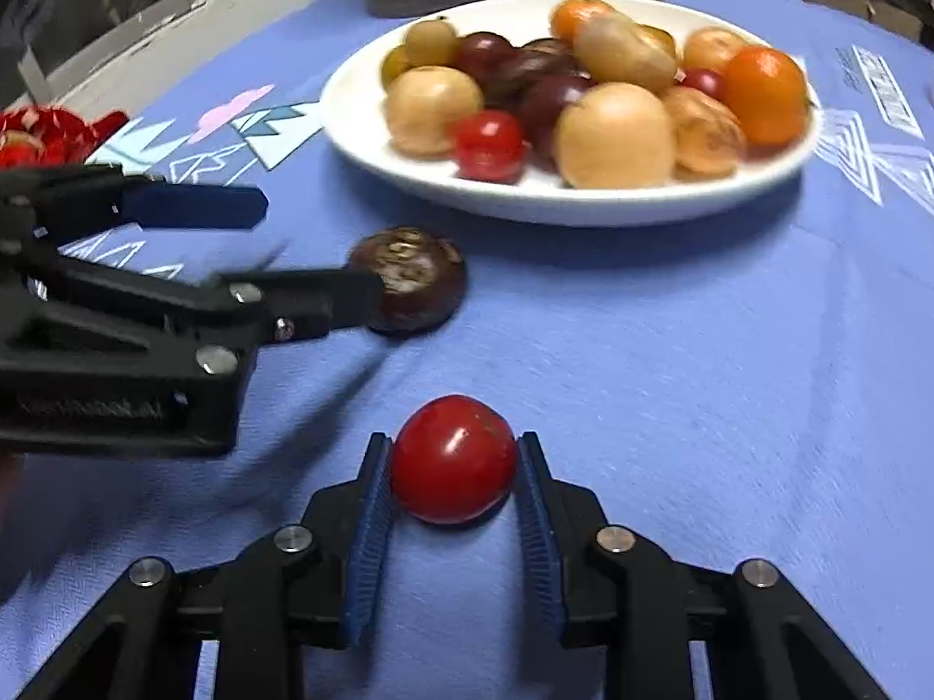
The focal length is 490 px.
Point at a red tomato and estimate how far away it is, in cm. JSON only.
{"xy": [452, 465], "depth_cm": 10.7}
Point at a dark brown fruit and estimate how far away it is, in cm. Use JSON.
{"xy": [421, 269], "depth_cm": 15.6}
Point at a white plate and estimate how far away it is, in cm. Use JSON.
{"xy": [351, 98], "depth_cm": 23.7}
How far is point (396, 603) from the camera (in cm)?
11.2
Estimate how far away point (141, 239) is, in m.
0.243
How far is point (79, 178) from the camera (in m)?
0.128
